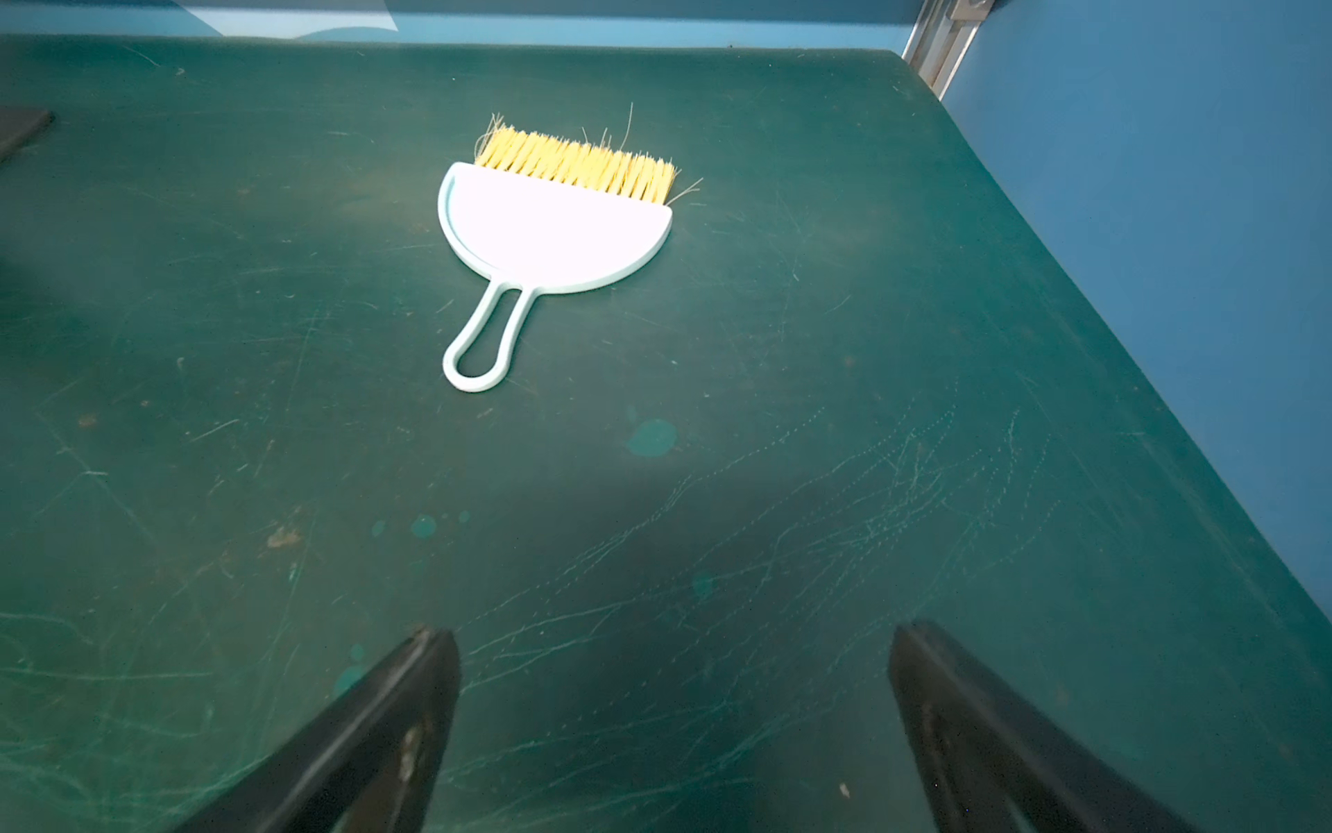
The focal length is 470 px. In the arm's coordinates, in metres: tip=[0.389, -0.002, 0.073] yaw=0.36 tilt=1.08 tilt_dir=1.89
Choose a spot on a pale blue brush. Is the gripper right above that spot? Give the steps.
Pale blue brush: at (556, 231)
Going straight down, the gripper lands at: (665, 697)
Offset right in the picture ~ -0.061 m
Offset up in the picture ~ 0.194 m
Picture right, in the arm's axes = (cos(yaw), sin(yaw)) = (cos(0.36), sin(0.36)) = (0.936, 0.352)
Picture up, in the arm's axes = (-sin(yaw), cos(yaw)) = (-0.352, 0.936)
Move = offset right * picture right + offset up * picture up = -0.061 * (0.936, 0.352) + 0.194 * (-0.352, 0.936) = (-0.125, 0.160) m
Target = tip + move = (0.389, -0.002) + (-0.125, 0.160) = (0.264, 0.158) m
Length of the move = sqrt((-0.125)**2 + 0.160**2) = 0.203 m
Lined up (within 0.02 m)? 0.203 >= 0.02, so no
